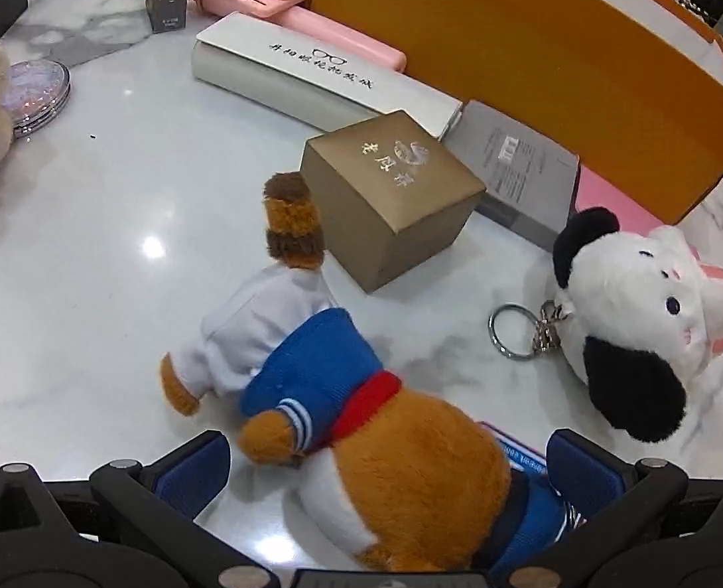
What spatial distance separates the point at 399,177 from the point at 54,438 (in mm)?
176

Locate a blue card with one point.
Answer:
[521, 458]

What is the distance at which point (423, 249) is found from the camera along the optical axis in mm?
226

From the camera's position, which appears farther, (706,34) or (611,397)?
(706,34)

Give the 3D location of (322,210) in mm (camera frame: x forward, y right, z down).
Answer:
(220, -18, -37)

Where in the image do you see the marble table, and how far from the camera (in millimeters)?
(56, 271), 194 millimeters

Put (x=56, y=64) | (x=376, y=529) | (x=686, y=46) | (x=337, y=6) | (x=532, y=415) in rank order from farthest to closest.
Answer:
(x=686, y=46) > (x=337, y=6) > (x=56, y=64) > (x=532, y=415) > (x=376, y=529)

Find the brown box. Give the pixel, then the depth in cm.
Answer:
[395, 200], 19.8 cm

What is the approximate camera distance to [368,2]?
296mm

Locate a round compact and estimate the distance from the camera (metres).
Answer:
(34, 90), 0.237 metres

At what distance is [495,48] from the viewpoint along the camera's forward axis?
0.915 feet

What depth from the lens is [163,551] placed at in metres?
0.07

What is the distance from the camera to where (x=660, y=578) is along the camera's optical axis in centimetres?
5.0

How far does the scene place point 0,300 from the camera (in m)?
0.18

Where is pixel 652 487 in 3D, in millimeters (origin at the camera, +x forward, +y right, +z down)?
(77, 55, 36)

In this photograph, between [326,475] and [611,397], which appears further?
[611,397]

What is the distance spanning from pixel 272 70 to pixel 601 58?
19.4 centimetres

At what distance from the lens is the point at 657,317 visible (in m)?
0.17

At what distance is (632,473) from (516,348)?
13.7cm

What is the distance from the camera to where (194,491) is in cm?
11.3

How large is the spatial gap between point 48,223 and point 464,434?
0.21 m
